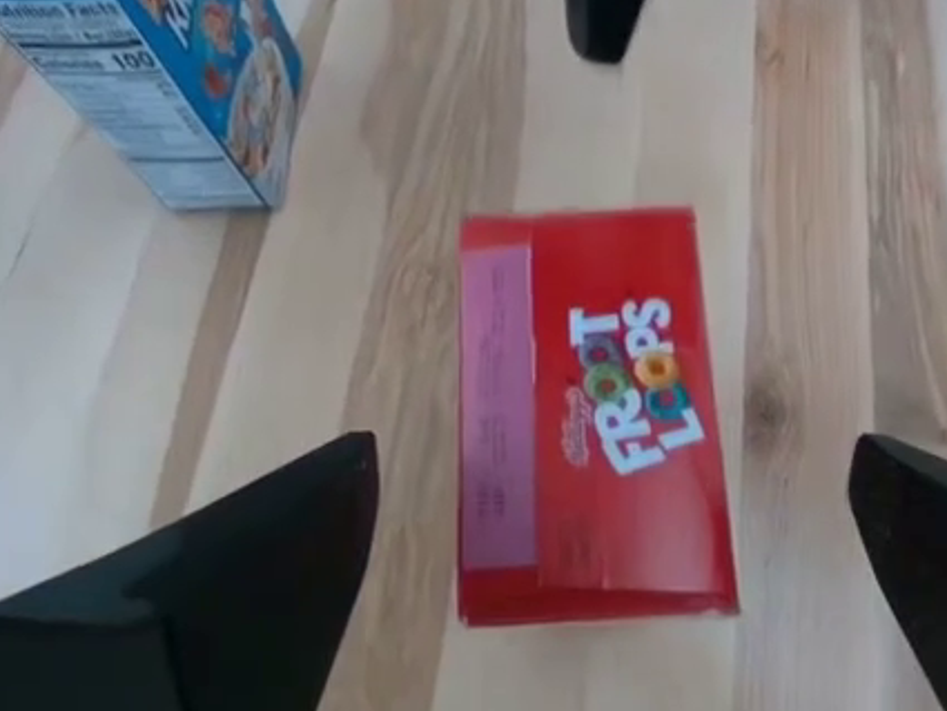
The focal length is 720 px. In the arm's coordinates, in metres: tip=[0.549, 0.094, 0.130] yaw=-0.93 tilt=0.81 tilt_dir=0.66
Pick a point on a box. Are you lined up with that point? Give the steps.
Box: at (139, 16)
Spot straight below the gripper: (623, 476)
Offset right in the image ≈ -0.121 m
Offset up in the image ≈ 0.127 m
Image right, in the arm's axes = (cos(yaw), sin(yaw)) = (cos(-0.93), sin(-0.93)) = (0.598, -0.802)
Image up, in the arm's axes = (-sin(yaw), cos(yaw)) = (0.802, 0.598)
Move = offset right × image right + offset up × image up = -0.121 × (0.598, -0.802) + 0.127 × (0.802, 0.598) = (0.029, 0.173) m
Target = tip + move = (0.549, 0.094) + (0.029, 0.173) = (0.578, 0.267) m
Length of the move = √(0.029² + 0.173²) = 0.175 m
Lined up (within 0.02 m)? 0.175 ≥ 0.02, so no
